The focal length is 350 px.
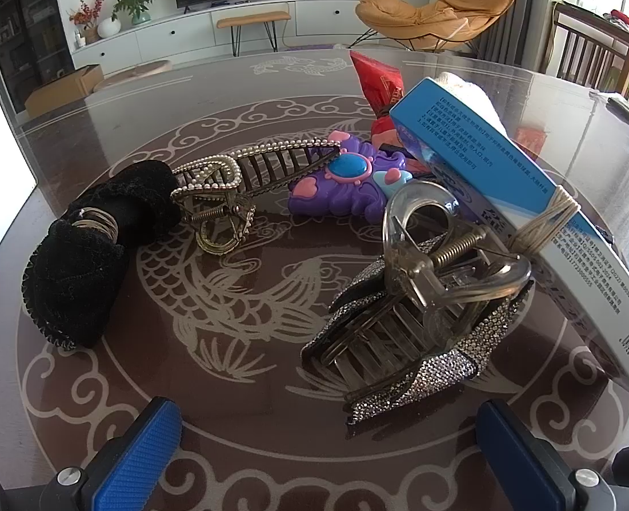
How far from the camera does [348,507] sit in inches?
3.44

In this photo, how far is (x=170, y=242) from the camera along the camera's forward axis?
170 mm

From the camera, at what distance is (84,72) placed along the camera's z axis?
6.260ft

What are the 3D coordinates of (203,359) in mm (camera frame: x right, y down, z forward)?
(-43, 39, 125)

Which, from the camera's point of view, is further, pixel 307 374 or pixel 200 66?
pixel 200 66

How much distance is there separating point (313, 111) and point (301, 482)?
25.8 centimetres

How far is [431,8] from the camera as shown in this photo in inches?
57.35

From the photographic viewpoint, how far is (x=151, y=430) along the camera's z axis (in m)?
0.086

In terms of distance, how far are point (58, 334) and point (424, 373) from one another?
0.432 feet

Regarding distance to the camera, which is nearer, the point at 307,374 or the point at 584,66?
the point at 307,374

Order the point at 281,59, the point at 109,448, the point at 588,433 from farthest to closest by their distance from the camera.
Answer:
1. the point at 281,59
2. the point at 588,433
3. the point at 109,448

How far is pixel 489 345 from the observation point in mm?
97

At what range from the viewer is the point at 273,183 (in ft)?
0.537

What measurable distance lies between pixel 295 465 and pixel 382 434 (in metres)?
0.031

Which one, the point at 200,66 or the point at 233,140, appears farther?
the point at 200,66

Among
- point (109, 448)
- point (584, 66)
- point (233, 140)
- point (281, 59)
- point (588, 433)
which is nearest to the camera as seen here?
point (109, 448)

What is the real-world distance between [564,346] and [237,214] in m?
0.157

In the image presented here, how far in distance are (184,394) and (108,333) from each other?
5.1 centimetres

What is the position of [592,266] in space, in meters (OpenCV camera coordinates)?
(0.082, 0.000, 0.081)

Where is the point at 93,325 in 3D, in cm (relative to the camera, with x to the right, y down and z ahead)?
(-8.6, 2.4, 11.5)

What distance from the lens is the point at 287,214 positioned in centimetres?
18.0

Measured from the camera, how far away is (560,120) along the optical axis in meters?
0.301

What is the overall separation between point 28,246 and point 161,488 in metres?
0.190
